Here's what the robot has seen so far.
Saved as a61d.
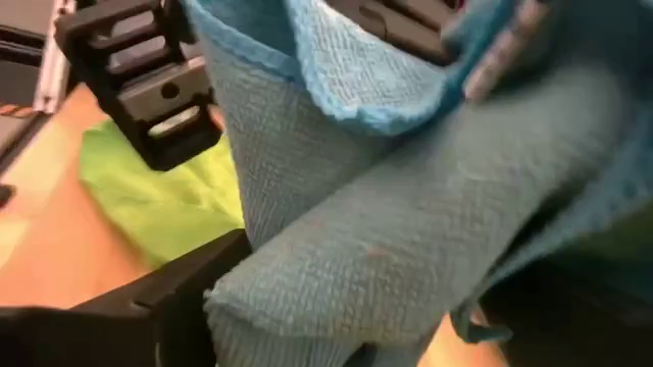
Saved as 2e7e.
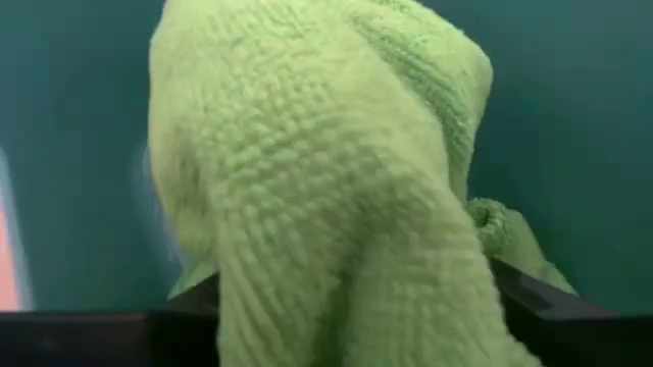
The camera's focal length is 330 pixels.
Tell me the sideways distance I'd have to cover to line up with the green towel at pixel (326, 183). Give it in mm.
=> left by 11 mm
